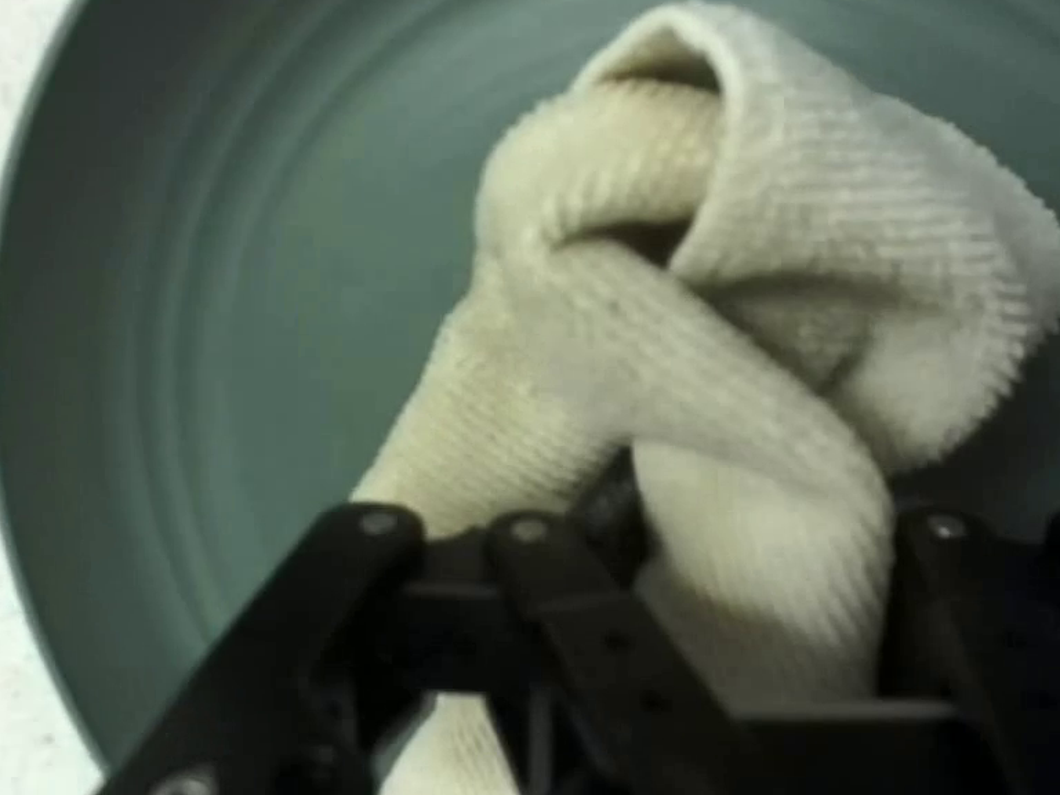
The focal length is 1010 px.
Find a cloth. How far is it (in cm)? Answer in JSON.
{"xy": [776, 275], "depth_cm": 12.8}
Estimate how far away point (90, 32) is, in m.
0.174
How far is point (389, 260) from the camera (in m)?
0.188
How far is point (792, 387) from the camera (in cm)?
12.5
